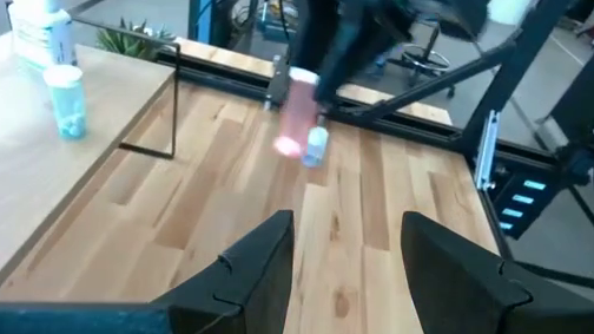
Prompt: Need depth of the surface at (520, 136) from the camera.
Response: 277 cm

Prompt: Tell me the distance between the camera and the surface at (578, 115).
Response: 273 cm

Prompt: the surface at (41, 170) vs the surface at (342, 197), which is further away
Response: the surface at (342, 197)

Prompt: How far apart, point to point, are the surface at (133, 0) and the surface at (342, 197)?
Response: 292 cm

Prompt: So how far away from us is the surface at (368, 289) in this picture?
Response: 47 cm

